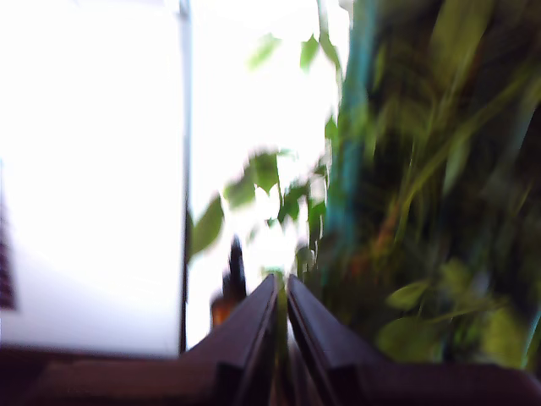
Question: the depth at point (93, 185)?
Answer: 12.4 inches

Question: Range to point (186, 348)?
Answer: 15.4 inches

Question: I'd like the distance from the camera to point (30, 101).
Answer: 11.4 inches

Question: What's the range from the camera to point (161, 79)?
Answer: 11.4 inches

